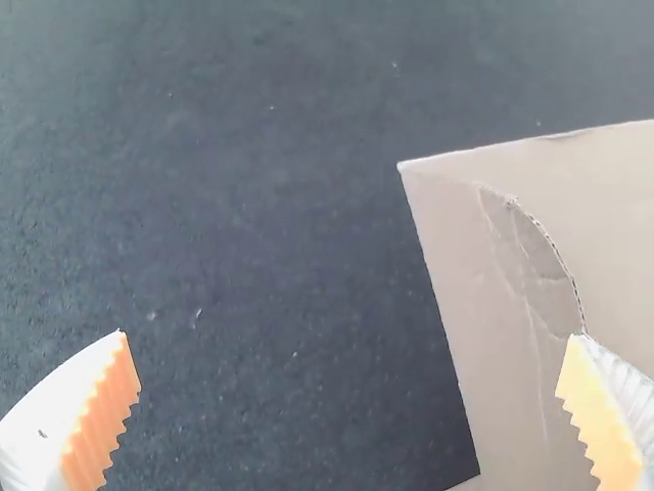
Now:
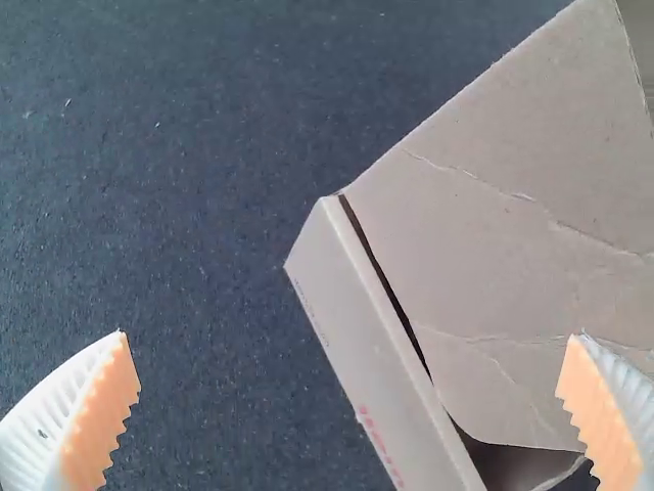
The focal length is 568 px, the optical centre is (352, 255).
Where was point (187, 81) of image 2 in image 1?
[325, 309]
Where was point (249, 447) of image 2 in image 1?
out of view
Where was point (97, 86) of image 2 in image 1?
[231, 299]
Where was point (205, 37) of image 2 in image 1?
[342, 259]
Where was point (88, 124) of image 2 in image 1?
[223, 341]
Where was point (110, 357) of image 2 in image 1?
on the gripper
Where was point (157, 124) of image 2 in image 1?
[296, 353]
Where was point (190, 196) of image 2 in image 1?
[328, 431]
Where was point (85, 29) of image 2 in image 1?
[213, 225]
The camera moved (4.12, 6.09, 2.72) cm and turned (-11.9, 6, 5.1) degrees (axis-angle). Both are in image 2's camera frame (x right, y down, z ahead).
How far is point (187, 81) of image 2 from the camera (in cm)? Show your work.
In image 1: (325, 309)
Lens distortion: too large to triangulate
Estimated depth ≈ 27.8 cm
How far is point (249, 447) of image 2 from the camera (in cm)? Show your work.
In image 1: out of view, so can't triangulate
Estimated depth ≈ 23.4 cm
